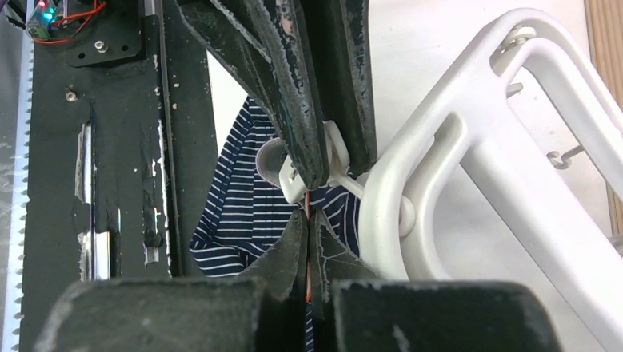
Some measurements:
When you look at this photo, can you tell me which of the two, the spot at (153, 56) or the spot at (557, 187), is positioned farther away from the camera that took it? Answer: The spot at (153, 56)
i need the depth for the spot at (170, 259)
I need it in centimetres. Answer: 26.9 centimetres
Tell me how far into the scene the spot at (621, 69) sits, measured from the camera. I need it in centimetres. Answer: 27.5 centimetres
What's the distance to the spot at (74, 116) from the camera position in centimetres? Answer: 30.4 centimetres
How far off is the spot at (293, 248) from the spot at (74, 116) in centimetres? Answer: 29.9 centimetres
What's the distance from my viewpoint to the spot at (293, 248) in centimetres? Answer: 9.8 centimetres
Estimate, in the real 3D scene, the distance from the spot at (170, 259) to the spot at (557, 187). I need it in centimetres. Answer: 25.6 centimetres
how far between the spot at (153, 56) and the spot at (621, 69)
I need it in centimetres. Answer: 40.0 centimetres
